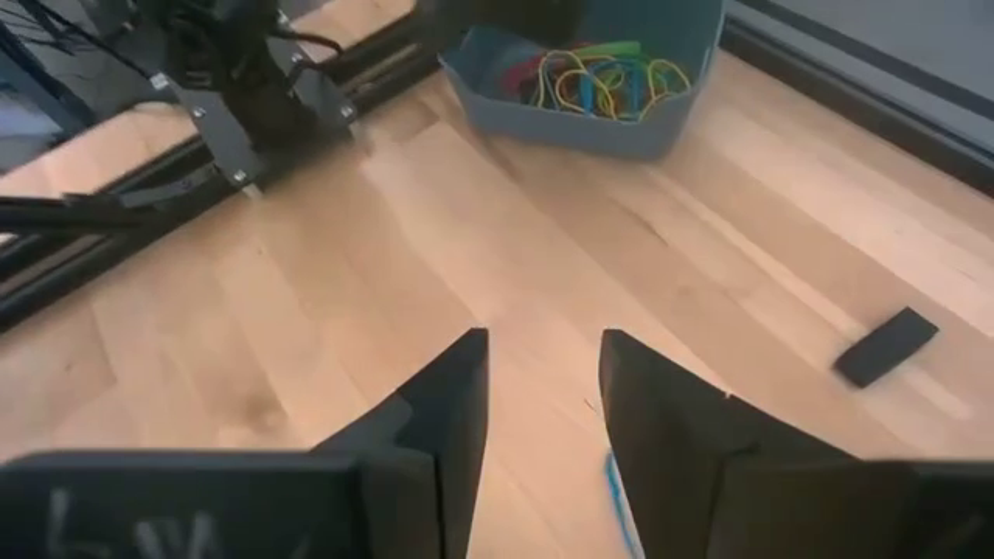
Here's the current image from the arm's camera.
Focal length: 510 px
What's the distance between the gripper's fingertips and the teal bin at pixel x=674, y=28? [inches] roughly 16.4 inches
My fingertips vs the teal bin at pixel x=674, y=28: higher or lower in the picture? lower
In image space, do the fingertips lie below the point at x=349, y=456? no
